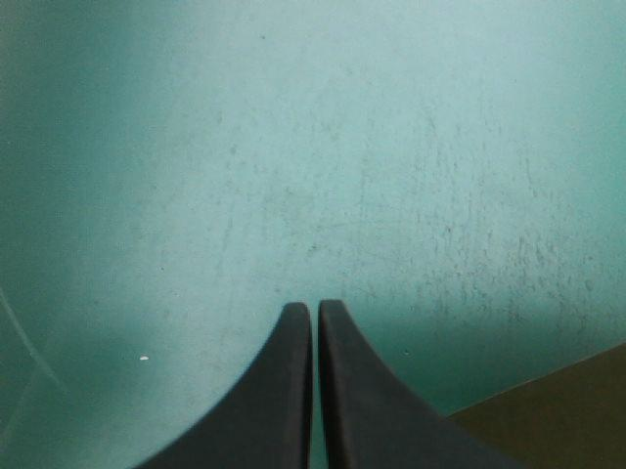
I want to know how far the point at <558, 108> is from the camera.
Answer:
The point at <558, 108> lies at roughly 17.3 in from the camera.
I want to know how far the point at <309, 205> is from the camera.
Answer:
The point at <309, 205> lies at roughly 12.2 in from the camera.
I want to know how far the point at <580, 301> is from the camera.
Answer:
The point at <580, 301> lies at roughly 15.6 in from the camera.
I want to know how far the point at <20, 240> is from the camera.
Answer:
The point at <20, 240> lies at roughly 9.4 in from the camera.
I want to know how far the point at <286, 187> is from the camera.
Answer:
The point at <286, 187> lies at roughly 12.1 in from the camera.
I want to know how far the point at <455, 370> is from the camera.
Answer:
The point at <455, 370> lies at roughly 13.0 in from the camera.
